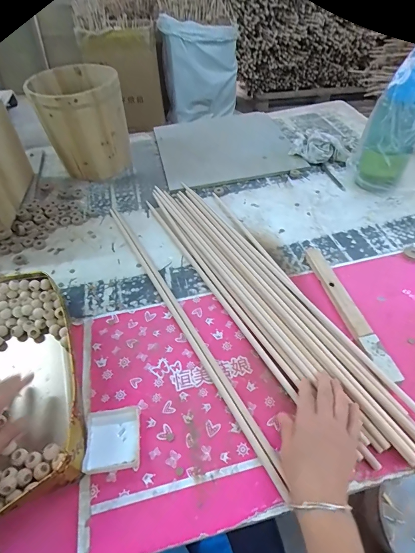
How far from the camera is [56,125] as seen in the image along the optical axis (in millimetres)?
748

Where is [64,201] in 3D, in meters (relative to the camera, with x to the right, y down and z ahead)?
(-0.364, -0.191, 0.809)

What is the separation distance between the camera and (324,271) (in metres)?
0.62

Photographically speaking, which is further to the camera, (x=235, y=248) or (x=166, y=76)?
(x=166, y=76)

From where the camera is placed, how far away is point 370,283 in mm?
614

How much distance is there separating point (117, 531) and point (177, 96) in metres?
2.29

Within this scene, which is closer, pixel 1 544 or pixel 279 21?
pixel 1 544

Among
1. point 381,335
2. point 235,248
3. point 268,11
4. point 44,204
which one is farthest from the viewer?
point 268,11

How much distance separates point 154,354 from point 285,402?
8.66 inches

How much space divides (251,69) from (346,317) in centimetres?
217.1

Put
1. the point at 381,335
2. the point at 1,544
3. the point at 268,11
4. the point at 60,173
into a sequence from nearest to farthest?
the point at 1,544
the point at 381,335
the point at 60,173
the point at 268,11

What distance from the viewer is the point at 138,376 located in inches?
19.95

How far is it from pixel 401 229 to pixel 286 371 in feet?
1.46

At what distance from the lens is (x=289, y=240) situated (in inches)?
27.48

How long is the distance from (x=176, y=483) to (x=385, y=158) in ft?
2.40

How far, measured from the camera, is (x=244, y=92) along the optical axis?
2.48 m

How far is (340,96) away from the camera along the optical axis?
243.7 centimetres

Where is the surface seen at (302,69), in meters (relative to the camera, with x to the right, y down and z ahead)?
(0.666, -1.450, 2.228)

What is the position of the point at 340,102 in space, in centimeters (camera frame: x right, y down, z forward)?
(46.0, -60.1, 109.7)

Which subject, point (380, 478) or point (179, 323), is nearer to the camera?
point (380, 478)

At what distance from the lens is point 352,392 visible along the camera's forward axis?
0.45 meters

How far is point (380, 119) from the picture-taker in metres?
0.68

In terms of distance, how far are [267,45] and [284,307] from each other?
7.033ft
